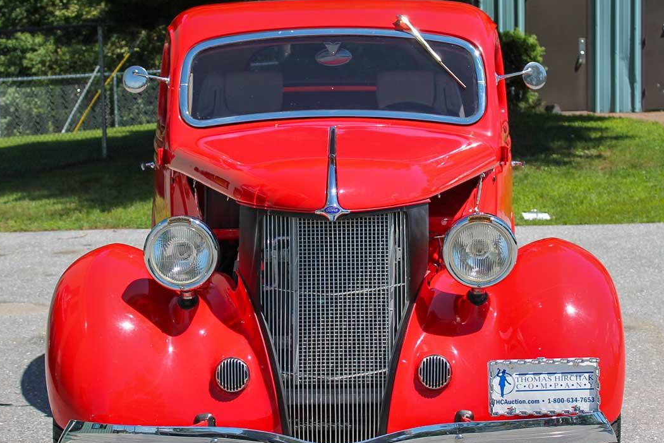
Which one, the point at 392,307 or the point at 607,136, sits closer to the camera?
the point at 392,307

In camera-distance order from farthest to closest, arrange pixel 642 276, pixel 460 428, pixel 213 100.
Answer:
pixel 642 276
pixel 213 100
pixel 460 428

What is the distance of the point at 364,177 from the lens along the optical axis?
14.0 feet

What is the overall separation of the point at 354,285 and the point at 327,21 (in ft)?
6.34

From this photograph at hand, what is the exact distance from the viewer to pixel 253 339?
14.2ft

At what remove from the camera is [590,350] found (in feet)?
13.8

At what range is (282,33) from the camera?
18.5 ft

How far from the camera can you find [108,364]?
4.17 meters

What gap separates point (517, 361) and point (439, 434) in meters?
0.45

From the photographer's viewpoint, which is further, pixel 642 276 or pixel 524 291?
pixel 642 276

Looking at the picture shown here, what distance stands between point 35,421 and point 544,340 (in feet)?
9.23

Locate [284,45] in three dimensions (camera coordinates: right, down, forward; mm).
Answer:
(-231, -855, 5605)

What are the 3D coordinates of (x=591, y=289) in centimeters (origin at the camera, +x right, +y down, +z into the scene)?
(100, 26, 440)

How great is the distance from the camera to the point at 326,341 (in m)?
4.24

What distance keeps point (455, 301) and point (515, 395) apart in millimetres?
465

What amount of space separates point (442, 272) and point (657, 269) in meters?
5.41

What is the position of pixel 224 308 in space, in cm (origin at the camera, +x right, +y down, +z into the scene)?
(-41, 33, 441)

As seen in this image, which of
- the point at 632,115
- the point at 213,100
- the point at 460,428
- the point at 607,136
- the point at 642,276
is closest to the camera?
the point at 460,428

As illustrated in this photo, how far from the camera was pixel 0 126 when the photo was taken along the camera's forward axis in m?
21.3

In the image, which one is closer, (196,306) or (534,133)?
(196,306)

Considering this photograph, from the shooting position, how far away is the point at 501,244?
4.21 m

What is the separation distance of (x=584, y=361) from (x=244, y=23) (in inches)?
102

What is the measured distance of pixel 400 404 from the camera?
419cm
